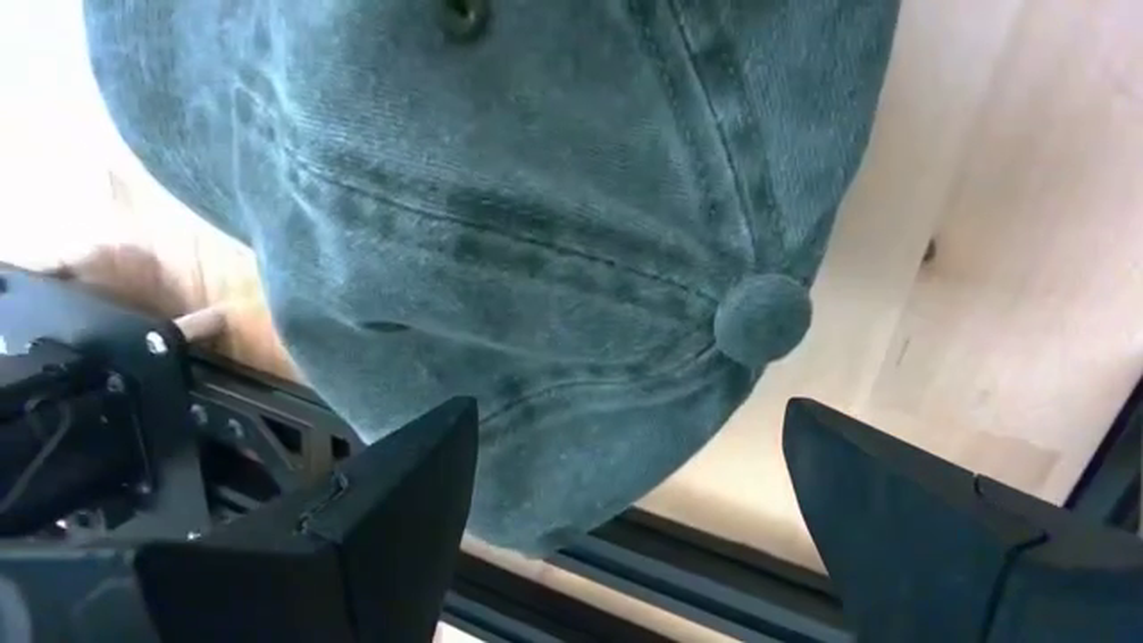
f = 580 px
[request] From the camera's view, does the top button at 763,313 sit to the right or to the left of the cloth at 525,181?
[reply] Right
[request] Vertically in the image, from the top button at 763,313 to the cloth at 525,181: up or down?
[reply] Up
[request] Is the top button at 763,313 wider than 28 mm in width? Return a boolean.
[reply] False
